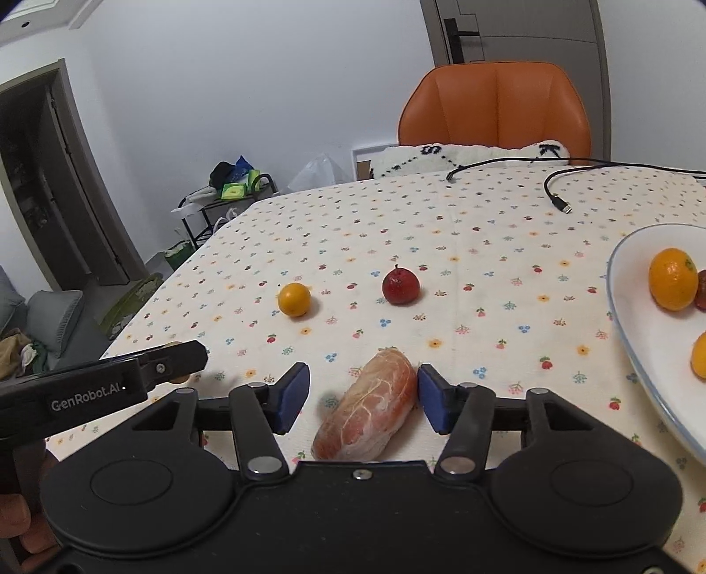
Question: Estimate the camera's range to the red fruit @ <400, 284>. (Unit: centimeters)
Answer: 21.7 cm.

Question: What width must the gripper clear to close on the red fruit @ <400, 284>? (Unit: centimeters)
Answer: 2.5 cm.

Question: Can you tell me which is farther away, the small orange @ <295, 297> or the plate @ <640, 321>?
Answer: The small orange.

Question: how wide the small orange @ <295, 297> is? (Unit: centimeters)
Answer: 2.4 cm.

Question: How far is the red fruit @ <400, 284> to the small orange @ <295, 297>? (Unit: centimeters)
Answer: 7.5 cm.

